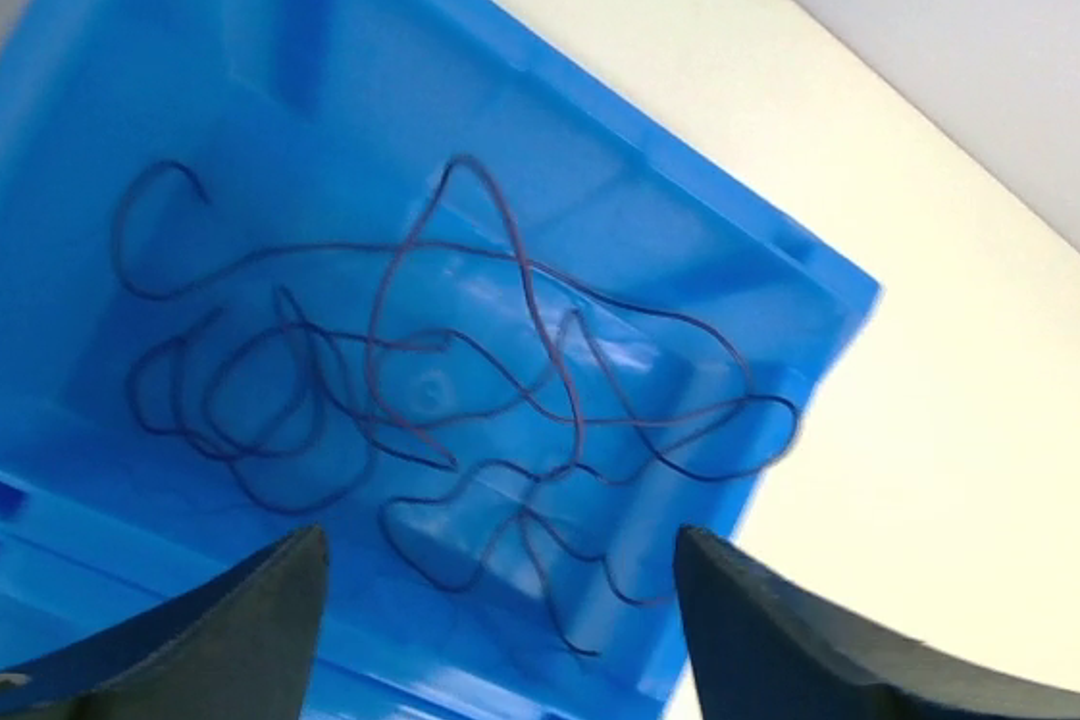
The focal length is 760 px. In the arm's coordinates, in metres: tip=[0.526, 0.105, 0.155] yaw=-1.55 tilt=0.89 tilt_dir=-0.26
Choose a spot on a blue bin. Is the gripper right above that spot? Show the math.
Blue bin: at (253, 114)
Spot straight below the gripper: (371, 482)
Gap right in the picture: about -0.040 m
Gap up in the picture: about 0.128 m
Picture right, in the arm's axes = (cos(yaw), sin(yaw)) = (cos(-1.55), sin(-1.55)) = (0.021, -1.000)
Picture up, in the arm's axes = (-sin(yaw), cos(yaw)) = (1.000, 0.021)
Move = gap right * picture right + gap up * picture up = -0.040 * (0.021, -1.000) + 0.128 * (1.000, 0.021) = (0.127, 0.043) m
Goal = tip + move = (0.526, 0.105) + (0.127, 0.043) = (0.653, 0.148) m
Length of the move = sqrt(0.127^2 + 0.043^2) = 0.134 m
Lined up (within 0.02 m)? 0.134 >= 0.02, so no
